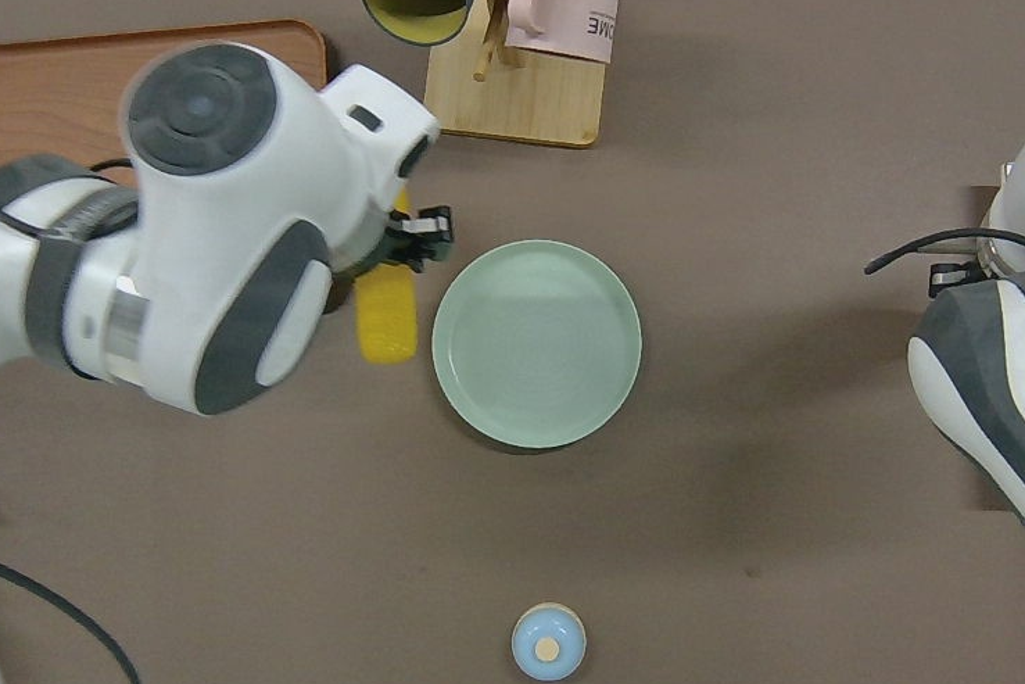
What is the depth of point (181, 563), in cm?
83.5
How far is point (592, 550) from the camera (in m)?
0.839
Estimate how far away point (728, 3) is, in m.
0.884
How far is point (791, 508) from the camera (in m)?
0.844
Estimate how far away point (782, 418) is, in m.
0.848
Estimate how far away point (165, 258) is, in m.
0.434
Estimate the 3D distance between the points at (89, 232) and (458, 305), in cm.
42.4
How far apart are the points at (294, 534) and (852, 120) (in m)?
0.630
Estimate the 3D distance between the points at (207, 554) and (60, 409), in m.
0.184
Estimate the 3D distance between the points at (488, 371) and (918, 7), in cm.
52.1
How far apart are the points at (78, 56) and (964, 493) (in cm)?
89.7
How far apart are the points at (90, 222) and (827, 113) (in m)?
0.650
